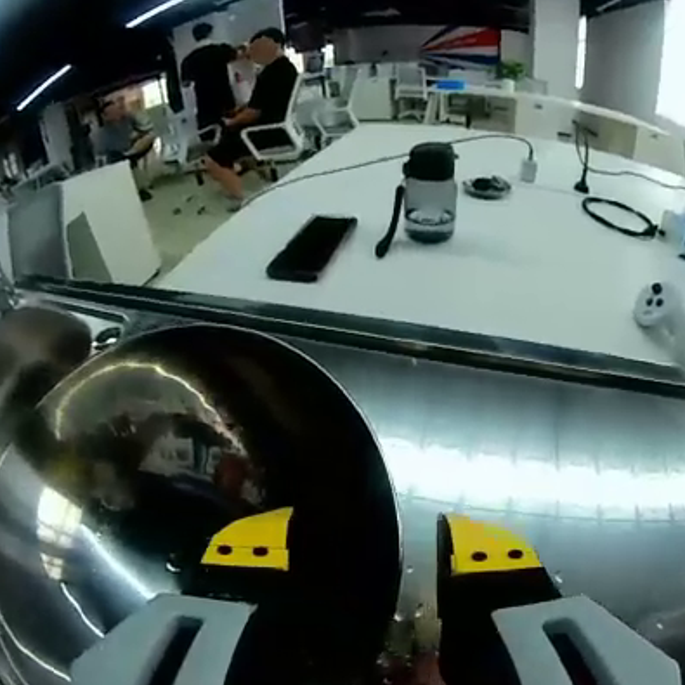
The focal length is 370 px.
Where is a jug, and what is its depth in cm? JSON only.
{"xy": [429, 196], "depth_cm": 44.9}
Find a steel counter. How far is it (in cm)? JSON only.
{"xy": [585, 465], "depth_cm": 19.8}
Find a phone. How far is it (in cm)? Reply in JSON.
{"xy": [311, 247], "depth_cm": 48.2}
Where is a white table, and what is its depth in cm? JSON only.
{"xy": [498, 266], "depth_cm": 44.7}
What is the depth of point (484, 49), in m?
3.884
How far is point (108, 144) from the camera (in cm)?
283.6
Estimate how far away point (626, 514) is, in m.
0.168
